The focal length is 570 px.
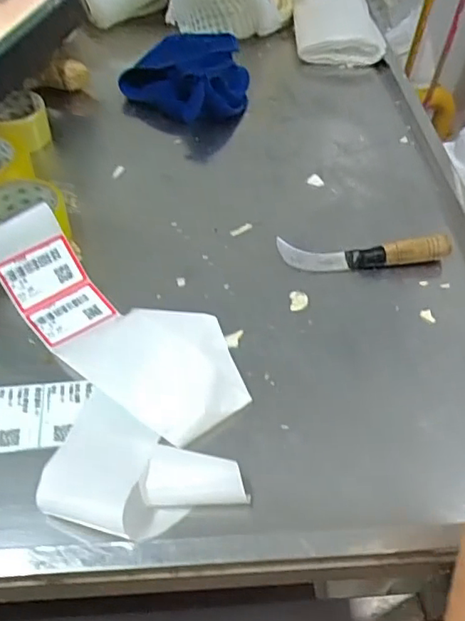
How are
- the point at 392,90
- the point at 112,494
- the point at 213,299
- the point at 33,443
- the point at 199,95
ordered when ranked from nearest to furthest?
the point at 112,494, the point at 33,443, the point at 213,299, the point at 199,95, the point at 392,90

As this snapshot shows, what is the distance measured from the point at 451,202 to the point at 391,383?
0.974ft

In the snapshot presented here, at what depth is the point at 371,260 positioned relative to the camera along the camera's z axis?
59.5cm

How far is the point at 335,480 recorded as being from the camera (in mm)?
434

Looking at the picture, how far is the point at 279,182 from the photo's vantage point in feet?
2.317

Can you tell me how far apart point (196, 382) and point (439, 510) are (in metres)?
0.215

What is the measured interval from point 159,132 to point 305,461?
1.773ft

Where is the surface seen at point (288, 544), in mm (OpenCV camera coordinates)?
(39, 163, 383)

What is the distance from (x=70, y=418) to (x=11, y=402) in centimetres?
5.4

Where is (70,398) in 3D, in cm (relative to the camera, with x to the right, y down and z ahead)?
(-13.7, 7.5, 47.8)

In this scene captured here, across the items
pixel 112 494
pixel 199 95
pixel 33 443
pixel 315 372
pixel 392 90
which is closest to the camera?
pixel 112 494

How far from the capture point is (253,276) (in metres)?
0.586

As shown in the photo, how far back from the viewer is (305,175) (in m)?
0.713

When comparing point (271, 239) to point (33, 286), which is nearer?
point (33, 286)

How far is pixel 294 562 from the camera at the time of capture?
15.00 inches

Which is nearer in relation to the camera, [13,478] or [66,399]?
[13,478]

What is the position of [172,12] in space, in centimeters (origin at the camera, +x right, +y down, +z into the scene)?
(-9.6, -48.0, 96.0)

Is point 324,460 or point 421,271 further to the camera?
point 421,271

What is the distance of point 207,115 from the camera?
0.775m

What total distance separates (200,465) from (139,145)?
555 mm

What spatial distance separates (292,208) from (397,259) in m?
0.142

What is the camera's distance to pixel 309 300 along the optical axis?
564 millimetres

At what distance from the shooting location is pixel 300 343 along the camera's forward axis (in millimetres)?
531
